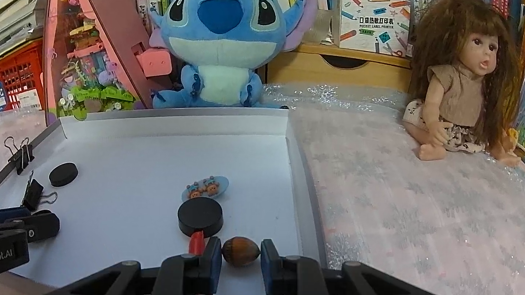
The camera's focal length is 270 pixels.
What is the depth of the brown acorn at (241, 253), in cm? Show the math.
Actual span ≈ 2.0 cm
Endpoints: (233, 237), (247, 265)
Span in the image = sqrt((247 - 233)^2 + (265 - 237)^2) = 31 px
Depth = focal length * actual span / span in the image = 270 * 2.0 / 31 = 17.4 cm
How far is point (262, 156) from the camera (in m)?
0.273
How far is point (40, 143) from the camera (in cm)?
26.8
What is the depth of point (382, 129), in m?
0.328
